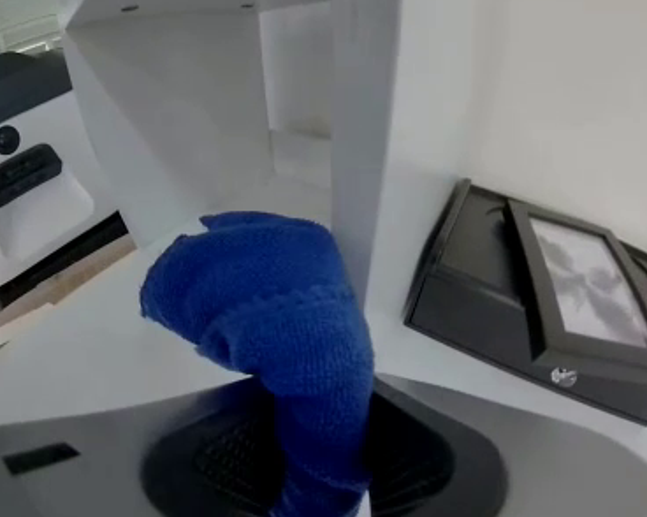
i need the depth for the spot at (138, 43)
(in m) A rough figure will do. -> 0.17 metres
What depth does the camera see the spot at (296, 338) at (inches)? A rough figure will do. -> 3 inches
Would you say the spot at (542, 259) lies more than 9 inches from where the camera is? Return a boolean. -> false
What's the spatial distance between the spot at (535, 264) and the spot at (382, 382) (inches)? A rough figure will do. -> 6 inches
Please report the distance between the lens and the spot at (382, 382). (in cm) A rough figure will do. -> 9 centimetres
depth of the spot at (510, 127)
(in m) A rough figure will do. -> 0.21 metres
